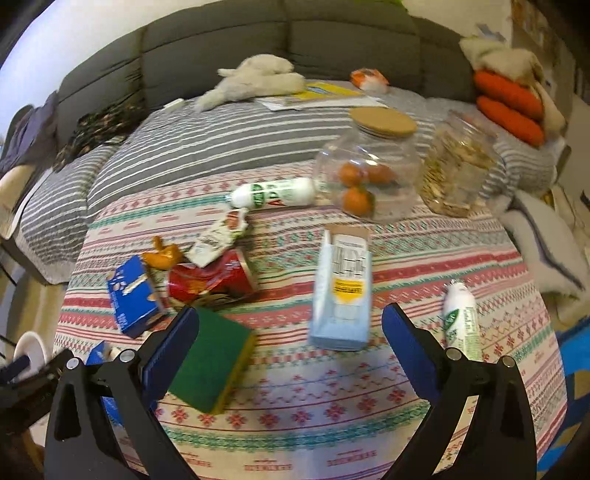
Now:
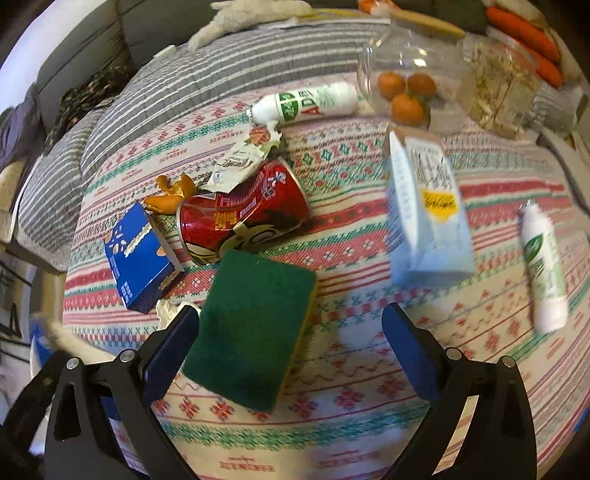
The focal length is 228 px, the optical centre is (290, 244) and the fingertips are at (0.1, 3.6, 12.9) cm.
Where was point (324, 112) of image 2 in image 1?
[285, 204]
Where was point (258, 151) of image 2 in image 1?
[228, 235]
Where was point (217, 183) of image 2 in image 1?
[196, 255]
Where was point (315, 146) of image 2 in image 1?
[274, 232]
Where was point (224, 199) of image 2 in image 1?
[199, 270]
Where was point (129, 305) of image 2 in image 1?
[123, 330]
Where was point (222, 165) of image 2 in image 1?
[202, 241]
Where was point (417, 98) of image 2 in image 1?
[368, 190]
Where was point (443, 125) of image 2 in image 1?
[390, 211]
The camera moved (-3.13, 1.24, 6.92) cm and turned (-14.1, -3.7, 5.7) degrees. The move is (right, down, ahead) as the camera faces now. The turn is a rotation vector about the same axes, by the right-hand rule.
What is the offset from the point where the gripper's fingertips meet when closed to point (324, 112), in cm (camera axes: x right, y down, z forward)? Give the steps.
Same point in image 1: (285, 204)
Lens distortion: too large to triangulate
Depth ≈ 20.3 cm
Right of the camera ≈ 3.4 cm
Down from the camera ≈ -13.4 cm
Offset = (right, down, depth) − fingertips = (3.4, -13.4, 20.3) − (0.1, 3.6, 12.9) = (3.3, -17.0, 7.4) cm
Would closing now pinch that exact spot? no
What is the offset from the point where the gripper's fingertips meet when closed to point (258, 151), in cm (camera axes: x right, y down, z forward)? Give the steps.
Same point in image 1: (228, 235)
Lens distortion: too large to triangulate
Depth ≈ 17.5 cm
Right of the camera ≈ -2.7 cm
Down from the camera ≈ -7.6 cm
Offset = (right, down, depth) − fingertips = (-2.7, -7.6, 17.5) − (0.1, 3.6, 12.9) = (-2.8, -11.2, 4.6) cm
Would closing now pinch that exact spot? no
